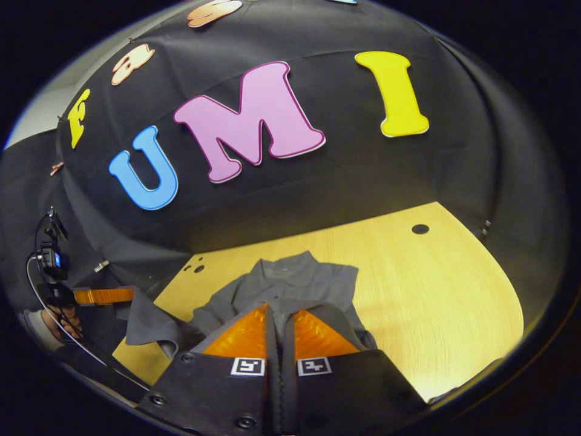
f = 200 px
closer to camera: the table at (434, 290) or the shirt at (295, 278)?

The table

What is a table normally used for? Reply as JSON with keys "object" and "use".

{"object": "table", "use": "holding things on a flat surface"}

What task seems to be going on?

Grippers are being used to handle a garment on a table, perhaps to fold it.

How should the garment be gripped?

Gently, by the edge of the fabric.

